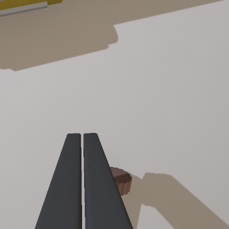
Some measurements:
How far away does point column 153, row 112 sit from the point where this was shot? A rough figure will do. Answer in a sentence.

It's about 0.14 m away.

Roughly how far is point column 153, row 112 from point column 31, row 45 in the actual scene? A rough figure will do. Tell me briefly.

0.08 m

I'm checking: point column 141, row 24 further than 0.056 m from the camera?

yep

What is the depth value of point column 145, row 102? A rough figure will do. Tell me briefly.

Around 0.14 m.

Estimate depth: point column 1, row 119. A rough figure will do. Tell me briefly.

Around 0.11 m.

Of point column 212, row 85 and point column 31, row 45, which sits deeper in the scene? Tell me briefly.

Probably point column 212, row 85.

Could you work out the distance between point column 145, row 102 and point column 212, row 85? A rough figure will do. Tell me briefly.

0.05 m

